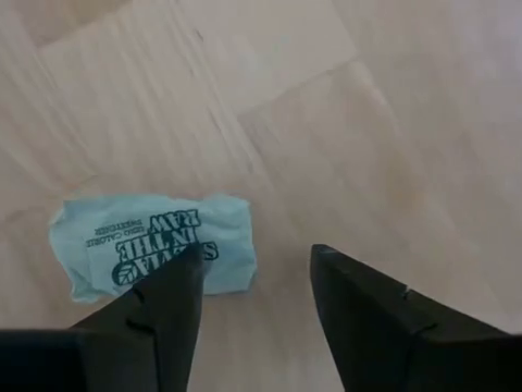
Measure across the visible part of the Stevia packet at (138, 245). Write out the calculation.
True span ≈ 6.2 cm
Opposite edges: (53, 252), (252, 238)
Span in the image = √((252 − 53)² + (252 − 238)²) = 199 px
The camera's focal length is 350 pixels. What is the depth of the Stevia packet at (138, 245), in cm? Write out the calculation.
Distance from the camera = focal length × true span ÷ span in the image = 350 × 6.2 ÷ 199 = 10.9 cm
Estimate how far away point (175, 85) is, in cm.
11.5
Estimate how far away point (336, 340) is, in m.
0.088
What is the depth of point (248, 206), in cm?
11.4
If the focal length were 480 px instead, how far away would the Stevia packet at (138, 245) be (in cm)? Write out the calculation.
Distance from the camera = focal length × true span ÷ span in the image = 480 × 6.2 ÷ 199 = 15.0 cm
